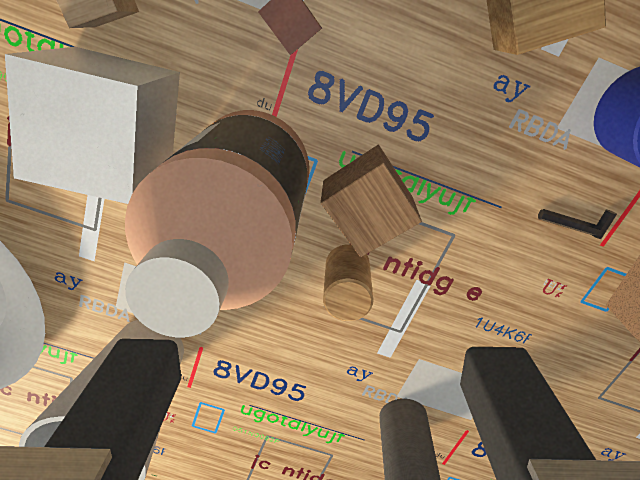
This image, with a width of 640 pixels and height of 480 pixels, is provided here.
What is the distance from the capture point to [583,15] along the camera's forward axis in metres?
0.196

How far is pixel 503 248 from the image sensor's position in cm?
28.7

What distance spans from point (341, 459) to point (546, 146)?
0.934 ft

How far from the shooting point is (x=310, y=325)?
1.048 ft

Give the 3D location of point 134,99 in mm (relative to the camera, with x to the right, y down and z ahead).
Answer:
(-82, -62, 201)

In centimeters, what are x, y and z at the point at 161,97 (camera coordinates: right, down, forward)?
(-8.0, -7.2, 23.1)

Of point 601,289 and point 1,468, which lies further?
point 601,289

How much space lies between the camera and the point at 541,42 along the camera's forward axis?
201 millimetres

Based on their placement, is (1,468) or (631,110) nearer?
(1,468)

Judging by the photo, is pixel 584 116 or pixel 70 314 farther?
pixel 70 314

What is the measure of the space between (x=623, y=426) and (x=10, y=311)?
45.6 centimetres

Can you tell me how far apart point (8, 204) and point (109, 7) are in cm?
15.2

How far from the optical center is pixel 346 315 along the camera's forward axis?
0.260 m

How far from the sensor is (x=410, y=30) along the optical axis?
23.5cm

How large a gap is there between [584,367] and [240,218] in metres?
0.286

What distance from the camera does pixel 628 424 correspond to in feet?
1.133

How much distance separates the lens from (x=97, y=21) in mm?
225

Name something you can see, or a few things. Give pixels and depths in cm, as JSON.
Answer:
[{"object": "cylinder", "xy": [347, 284], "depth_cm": 25.1}, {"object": "block", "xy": [369, 201], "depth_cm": 23.6}, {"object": "hex key", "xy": [578, 223], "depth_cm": 27.1}, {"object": "bottle", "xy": [215, 223], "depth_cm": 15.8}, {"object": "cube", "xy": [89, 120], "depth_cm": 20.6}]
